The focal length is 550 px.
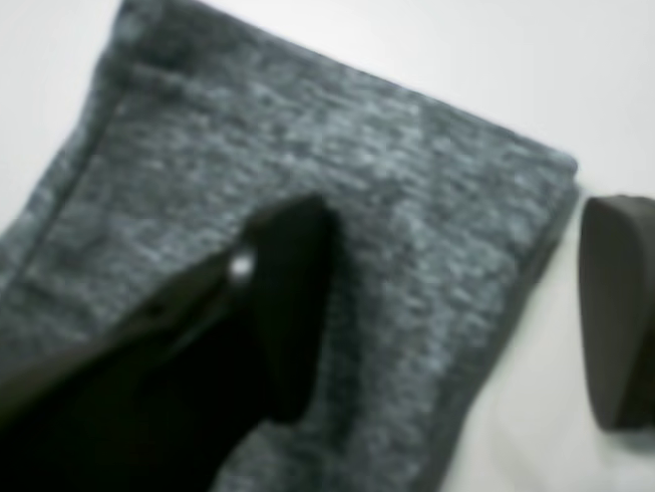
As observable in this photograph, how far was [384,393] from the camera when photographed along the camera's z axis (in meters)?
0.115

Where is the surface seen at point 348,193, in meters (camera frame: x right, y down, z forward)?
(0.005, -0.012, 0.125)

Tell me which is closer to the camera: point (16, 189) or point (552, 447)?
point (552, 447)

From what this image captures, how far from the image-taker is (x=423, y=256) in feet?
0.383

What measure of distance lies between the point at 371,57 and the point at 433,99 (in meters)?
0.017

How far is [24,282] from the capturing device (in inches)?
5.52

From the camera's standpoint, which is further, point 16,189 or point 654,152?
point 16,189

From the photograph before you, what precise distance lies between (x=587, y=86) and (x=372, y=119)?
0.159 feet

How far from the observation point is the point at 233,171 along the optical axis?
0.434ft

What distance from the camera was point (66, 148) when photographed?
0.138 m

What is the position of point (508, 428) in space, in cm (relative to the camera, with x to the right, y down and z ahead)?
(3.8, 3.9, 11.1)

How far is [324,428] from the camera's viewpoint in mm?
120

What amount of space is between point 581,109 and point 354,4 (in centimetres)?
5.7

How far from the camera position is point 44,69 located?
0.145m

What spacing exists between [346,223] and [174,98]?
4.9 centimetres

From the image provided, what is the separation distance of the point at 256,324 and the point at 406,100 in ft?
0.210

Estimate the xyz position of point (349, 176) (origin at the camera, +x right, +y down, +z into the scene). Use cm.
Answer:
(0.5, -1.6, 12.5)

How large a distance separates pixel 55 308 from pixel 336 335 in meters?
0.064

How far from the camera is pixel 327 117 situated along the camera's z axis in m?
0.128

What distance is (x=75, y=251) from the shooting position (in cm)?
14.0
